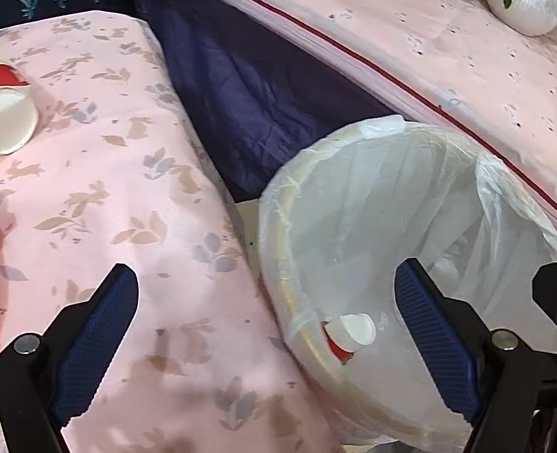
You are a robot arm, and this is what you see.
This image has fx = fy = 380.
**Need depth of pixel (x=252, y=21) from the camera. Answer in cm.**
approx. 54.1 centimeters

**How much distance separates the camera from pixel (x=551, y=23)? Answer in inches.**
approx. 18.2 inches

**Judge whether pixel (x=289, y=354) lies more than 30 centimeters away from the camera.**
no

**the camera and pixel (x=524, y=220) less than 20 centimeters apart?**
no

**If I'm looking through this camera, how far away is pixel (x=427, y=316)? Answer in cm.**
approx. 9.5 centimeters

